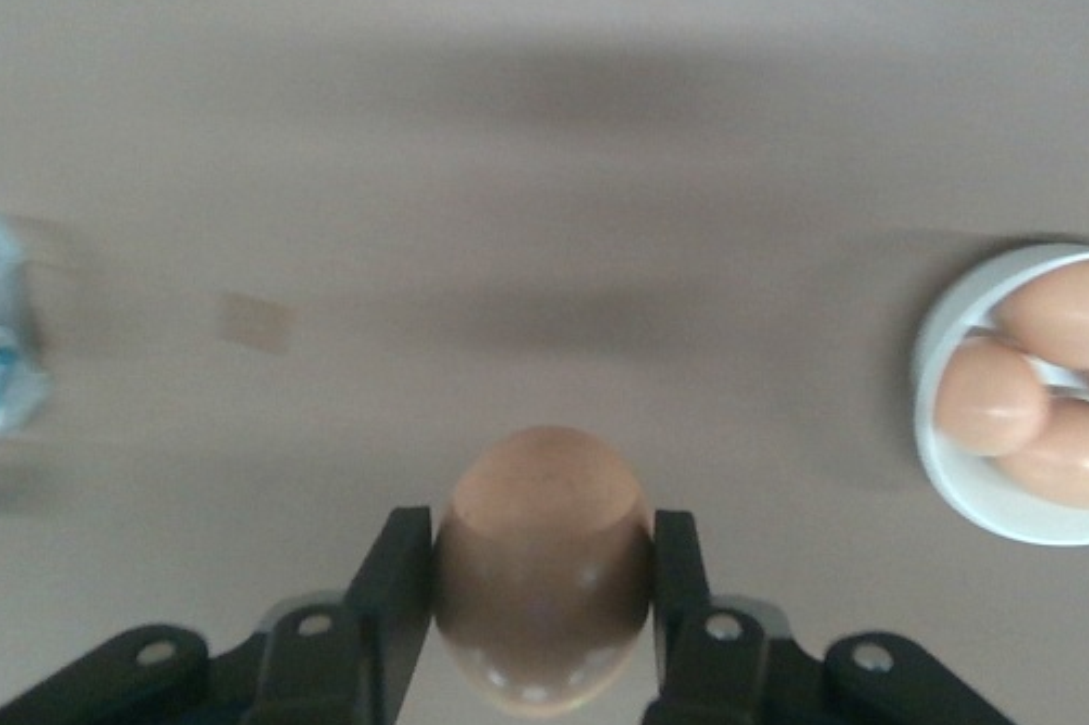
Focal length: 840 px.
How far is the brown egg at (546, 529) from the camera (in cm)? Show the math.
Real size ≈ 5.1 cm
Edge pixels: (534, 715), (554, 425)
Apparent size = √((554 − 534)² + (715 − 425)²) = 291 px
Distance = focal length × real size ÷ apparent size = 840 × 5.1 ÷ 291 = 14.7 cm
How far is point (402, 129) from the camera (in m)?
0.326
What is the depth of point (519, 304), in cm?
34.7
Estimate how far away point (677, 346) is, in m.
0.349
